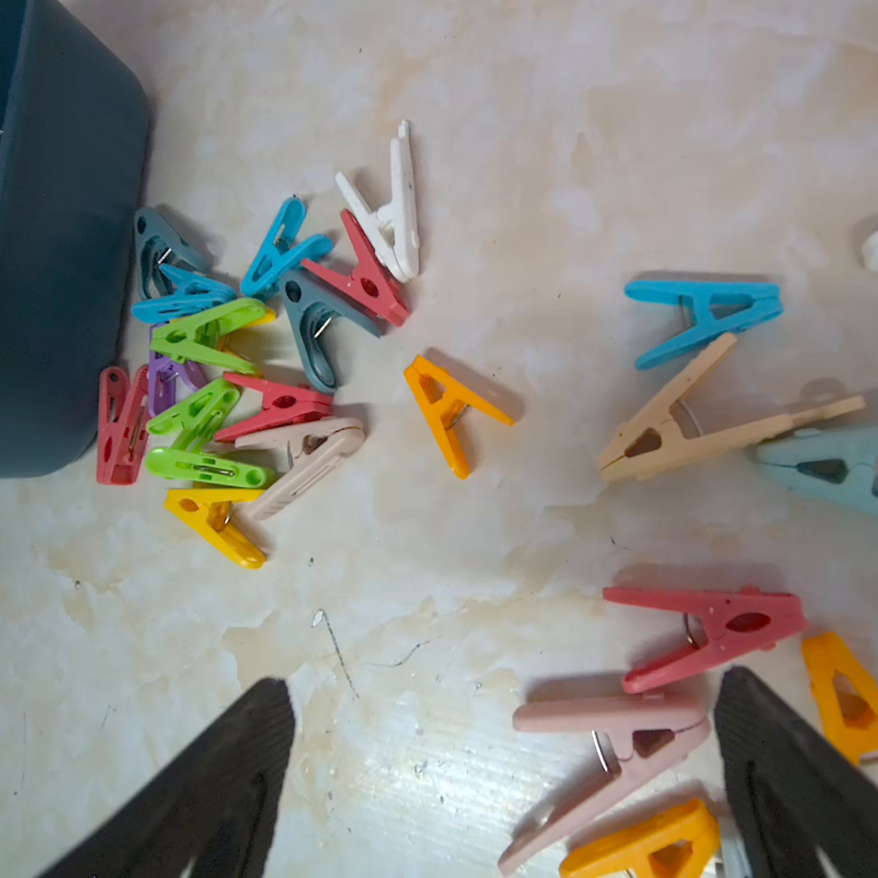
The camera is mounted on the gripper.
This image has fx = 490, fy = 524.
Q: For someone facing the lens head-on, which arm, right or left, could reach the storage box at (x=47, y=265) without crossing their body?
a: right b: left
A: a
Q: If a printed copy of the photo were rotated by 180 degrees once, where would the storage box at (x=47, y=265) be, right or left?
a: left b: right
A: b
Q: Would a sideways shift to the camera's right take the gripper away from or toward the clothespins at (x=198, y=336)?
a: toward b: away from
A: b
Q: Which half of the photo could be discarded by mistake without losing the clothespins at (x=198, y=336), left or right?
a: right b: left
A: a
